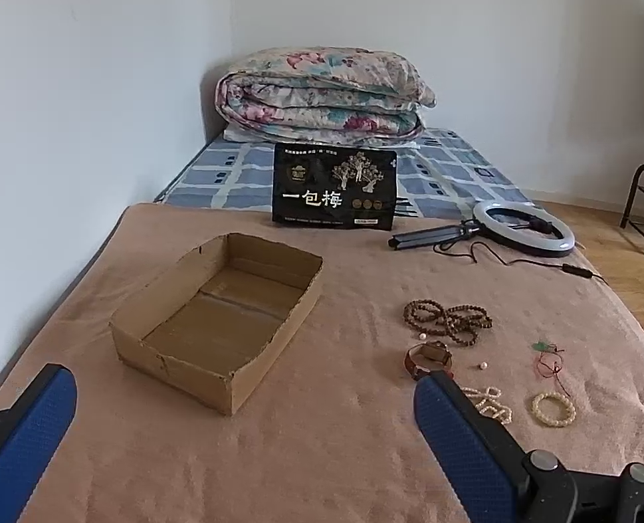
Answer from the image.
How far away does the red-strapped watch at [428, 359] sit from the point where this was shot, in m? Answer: ~0.477m
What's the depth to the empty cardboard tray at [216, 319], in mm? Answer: ~518mm
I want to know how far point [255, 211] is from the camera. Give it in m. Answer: ~0.821m
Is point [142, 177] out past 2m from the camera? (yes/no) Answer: no
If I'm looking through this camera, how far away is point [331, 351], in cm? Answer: ~49.8cm
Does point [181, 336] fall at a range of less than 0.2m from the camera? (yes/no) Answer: no
